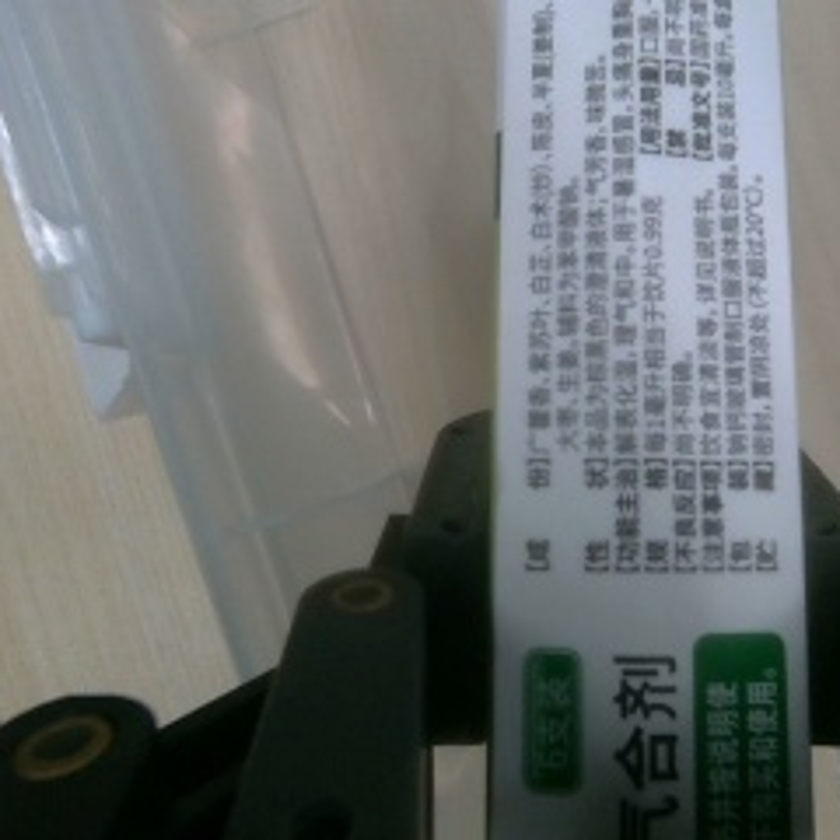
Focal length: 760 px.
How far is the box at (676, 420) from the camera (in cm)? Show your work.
Real size ≈ 3.0 cm
Opposite edges: (495, 420), (799, 420)
Size in pixels = 799 - 495 = 304 px
Depth = focal length · real size / size in pixels = 760 · 3.0 / 304 = 7.5 cm
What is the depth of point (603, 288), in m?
0.076
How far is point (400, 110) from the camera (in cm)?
19.9
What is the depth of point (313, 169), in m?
0.200
